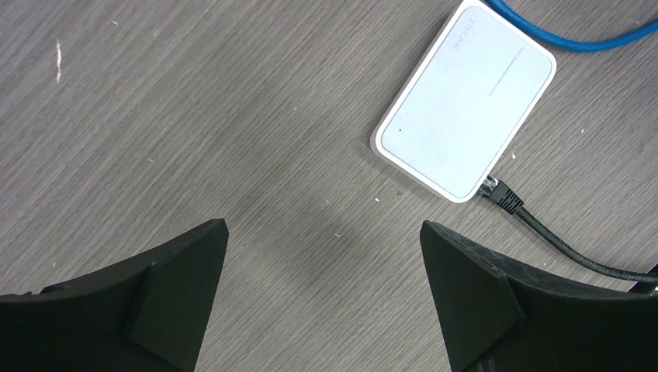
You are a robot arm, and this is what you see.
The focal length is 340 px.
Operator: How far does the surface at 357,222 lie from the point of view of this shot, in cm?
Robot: 21.9 cm
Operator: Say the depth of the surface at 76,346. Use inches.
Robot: 2.4 in
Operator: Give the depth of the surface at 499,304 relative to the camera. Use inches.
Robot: 3.2 in
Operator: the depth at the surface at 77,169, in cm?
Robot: 20.9 cm
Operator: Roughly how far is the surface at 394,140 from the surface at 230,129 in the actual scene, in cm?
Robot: 10.2 cm
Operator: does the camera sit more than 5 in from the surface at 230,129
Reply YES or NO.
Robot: YES
